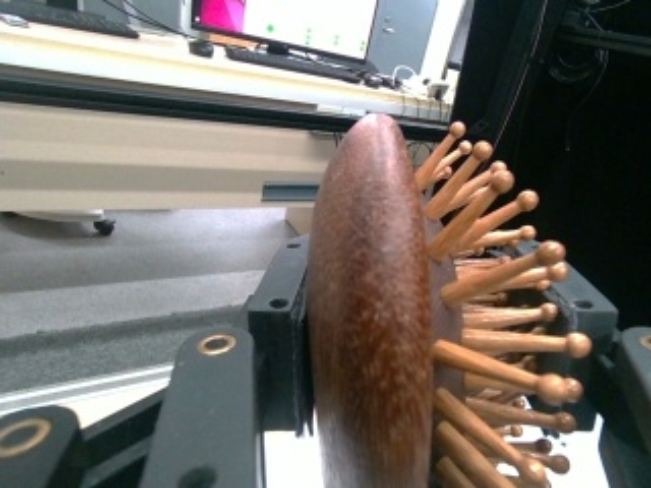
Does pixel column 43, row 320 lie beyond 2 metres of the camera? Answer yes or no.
no

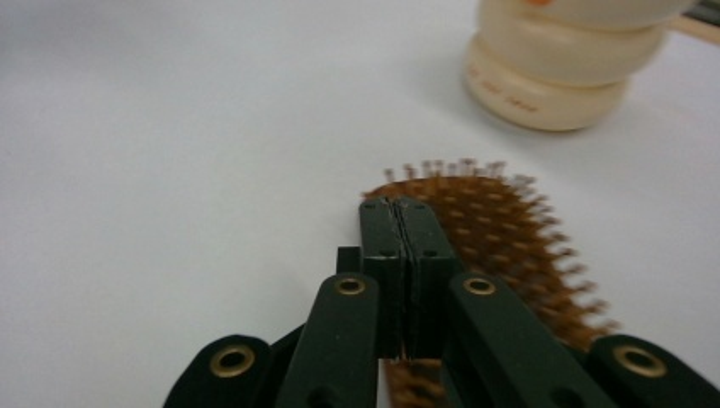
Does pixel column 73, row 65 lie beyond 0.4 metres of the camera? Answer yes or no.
no

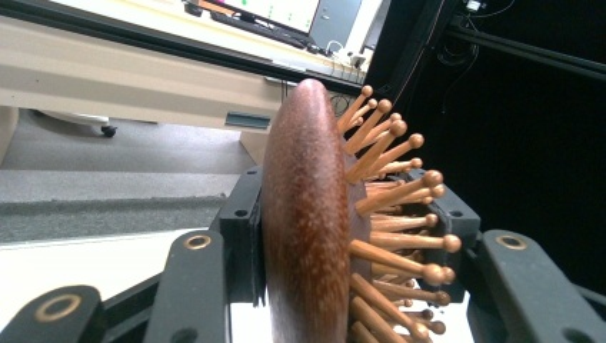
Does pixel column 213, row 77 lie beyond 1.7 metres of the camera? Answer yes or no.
no

